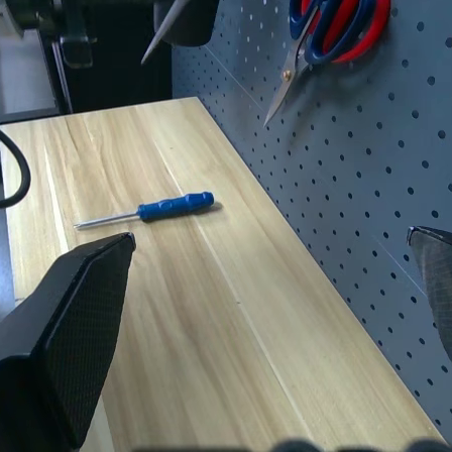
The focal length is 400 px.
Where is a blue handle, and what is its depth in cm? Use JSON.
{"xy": [165, 209], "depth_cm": 44.2}
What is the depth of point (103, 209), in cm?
45.4
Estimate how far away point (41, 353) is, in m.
0.060
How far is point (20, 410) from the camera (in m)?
0.061
